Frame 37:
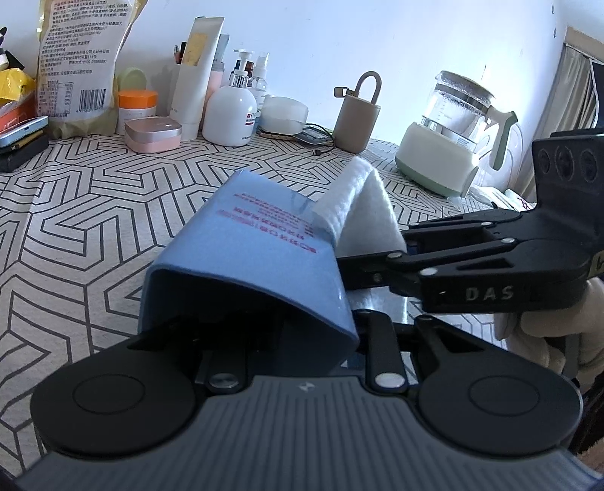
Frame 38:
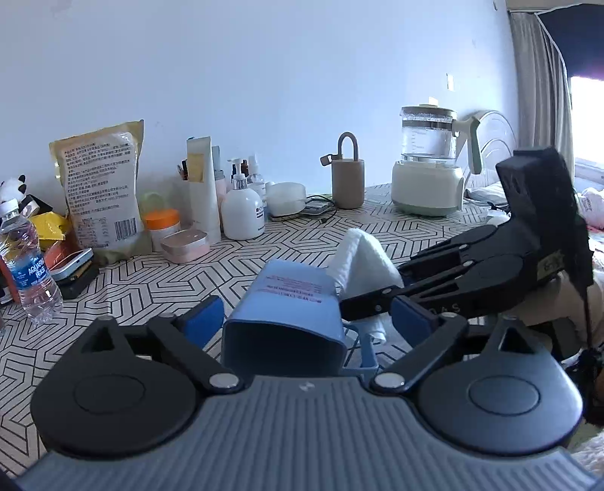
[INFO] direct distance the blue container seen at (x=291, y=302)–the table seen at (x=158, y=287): 248 mm
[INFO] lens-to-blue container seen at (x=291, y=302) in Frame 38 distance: 169 mm
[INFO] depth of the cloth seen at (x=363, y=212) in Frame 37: 145 mm
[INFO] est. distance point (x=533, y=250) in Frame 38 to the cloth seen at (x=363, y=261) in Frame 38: 125 mm
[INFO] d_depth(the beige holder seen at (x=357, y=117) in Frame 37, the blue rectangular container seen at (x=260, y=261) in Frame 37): 420 mm
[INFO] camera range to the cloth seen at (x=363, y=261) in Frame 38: 210 mm
